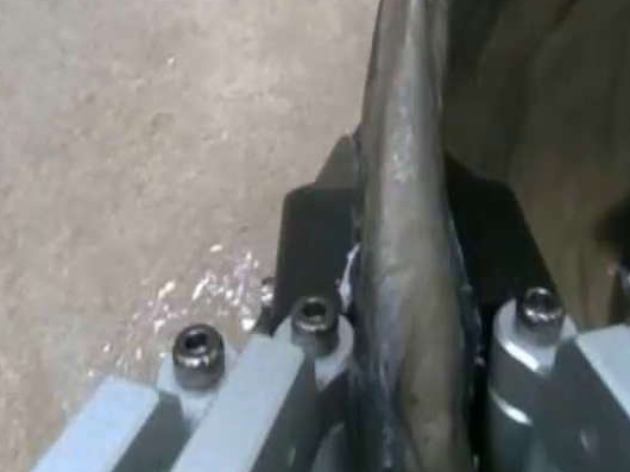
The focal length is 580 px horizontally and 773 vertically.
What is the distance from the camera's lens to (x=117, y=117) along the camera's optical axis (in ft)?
1.172

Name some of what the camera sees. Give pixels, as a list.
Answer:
- trash can (411, 221)

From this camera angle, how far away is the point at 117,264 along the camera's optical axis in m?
0.325

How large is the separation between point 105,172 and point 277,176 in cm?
10.3

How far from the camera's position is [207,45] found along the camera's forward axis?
38.1cm

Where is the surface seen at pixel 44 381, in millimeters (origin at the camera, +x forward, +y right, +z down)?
(301, -139, 56)

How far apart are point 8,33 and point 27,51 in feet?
0.059

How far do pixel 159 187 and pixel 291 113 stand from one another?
3.57 inches

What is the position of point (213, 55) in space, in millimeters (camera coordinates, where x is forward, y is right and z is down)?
(380, -67, -90)

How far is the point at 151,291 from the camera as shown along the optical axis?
1.055ft

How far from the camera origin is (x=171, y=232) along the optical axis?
1.099 feet

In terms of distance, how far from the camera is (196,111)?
36.4 centimetres

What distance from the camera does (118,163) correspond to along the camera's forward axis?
347 millimetres

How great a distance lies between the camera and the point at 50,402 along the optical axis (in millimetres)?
298
